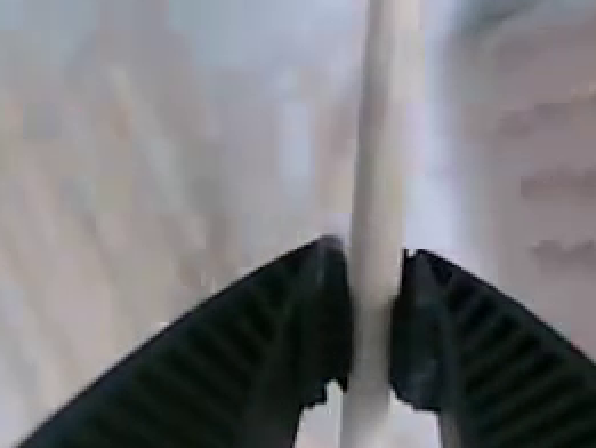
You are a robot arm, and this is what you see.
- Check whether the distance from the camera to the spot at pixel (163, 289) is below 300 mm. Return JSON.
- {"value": true}
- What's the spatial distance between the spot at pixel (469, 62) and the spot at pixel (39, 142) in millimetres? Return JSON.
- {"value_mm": 105}
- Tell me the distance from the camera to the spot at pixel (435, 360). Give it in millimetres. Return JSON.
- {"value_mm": 119}
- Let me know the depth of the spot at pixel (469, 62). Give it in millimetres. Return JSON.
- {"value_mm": 258}
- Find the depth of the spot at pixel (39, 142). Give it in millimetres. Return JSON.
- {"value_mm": 236}
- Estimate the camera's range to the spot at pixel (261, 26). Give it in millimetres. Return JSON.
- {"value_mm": 246}
